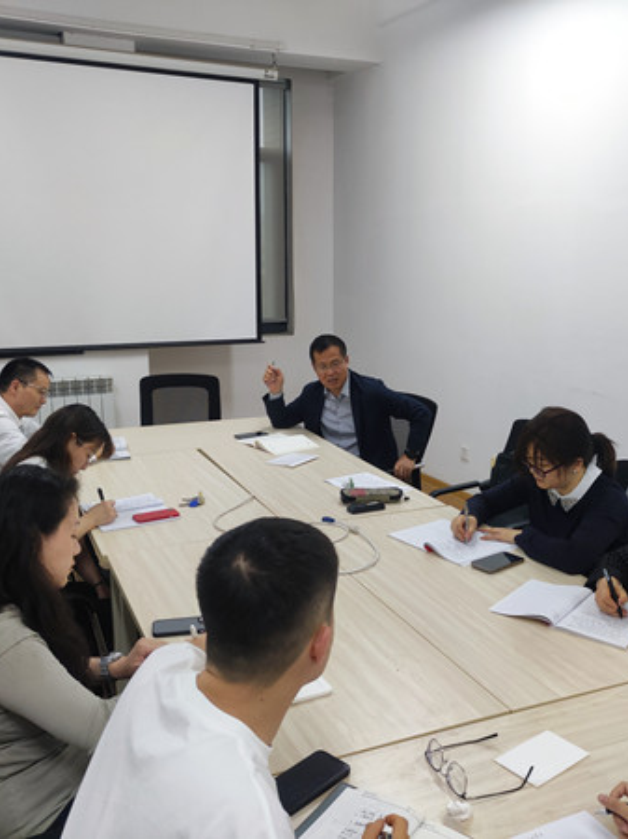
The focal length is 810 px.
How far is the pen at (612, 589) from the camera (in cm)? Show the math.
Edges: (605, 568), (619, 616)
Actual size parallel to the image plane ≈ 13.0 cm
Size in pixels = √((619 − 605)² + (616 − 568)²) = 50 px
Distance = focal length × actual size ÷ size in pixels = 810 × 13.0 ÷ 50 = 210.6 cm
